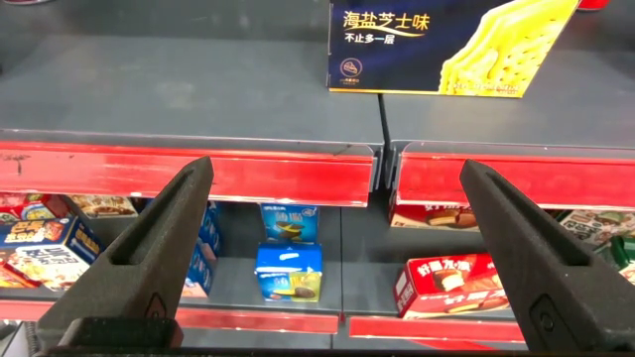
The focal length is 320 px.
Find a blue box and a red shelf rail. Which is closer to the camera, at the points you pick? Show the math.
Blue box: pixel (288, 262), depth ≈ 47.1 cm
Red shelf rail: pixel (259, 177), depth ≈ 23.8 cm
Depths: 23.8 < 47.1
Answer: red shelf rail
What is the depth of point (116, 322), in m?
0.061
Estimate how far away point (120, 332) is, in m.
0.060
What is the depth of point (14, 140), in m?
0.235
